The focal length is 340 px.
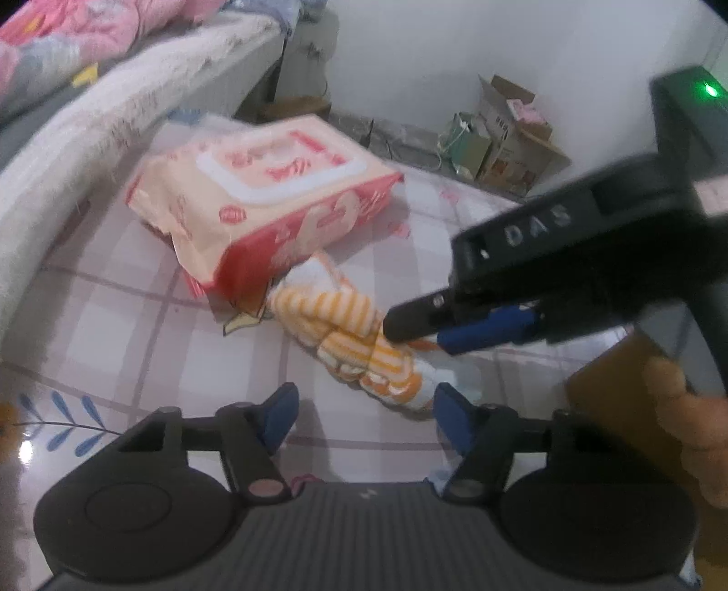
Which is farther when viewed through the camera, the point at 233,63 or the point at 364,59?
the point at 364,59

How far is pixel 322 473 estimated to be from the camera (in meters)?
0.16

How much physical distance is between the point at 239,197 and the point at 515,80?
1.79 meters

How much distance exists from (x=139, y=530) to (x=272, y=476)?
0.104 feet

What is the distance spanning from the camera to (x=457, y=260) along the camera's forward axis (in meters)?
0.10

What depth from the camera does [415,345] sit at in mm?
181

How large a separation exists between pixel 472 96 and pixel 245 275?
5.710 ft

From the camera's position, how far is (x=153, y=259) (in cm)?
19.2

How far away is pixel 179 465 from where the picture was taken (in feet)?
0.20

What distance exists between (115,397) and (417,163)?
146.8cm

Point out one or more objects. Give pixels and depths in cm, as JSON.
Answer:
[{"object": "orange-striped rolled towel", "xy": [346, 337], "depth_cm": 16.7}, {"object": "checked floral sheet", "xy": [137, 318], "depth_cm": 16.7}]

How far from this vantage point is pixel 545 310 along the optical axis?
15.8 cm

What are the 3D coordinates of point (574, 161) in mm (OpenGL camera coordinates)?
(930, 660, -1210)

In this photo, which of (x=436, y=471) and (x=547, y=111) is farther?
(x=547, y=111)

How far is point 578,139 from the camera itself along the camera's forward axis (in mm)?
1163

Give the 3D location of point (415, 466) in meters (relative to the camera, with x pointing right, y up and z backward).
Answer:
(0.027, -0.088, -0.174)

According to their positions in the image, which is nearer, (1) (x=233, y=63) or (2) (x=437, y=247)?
(2) (x=437, y=247)

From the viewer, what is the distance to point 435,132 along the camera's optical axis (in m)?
1.57
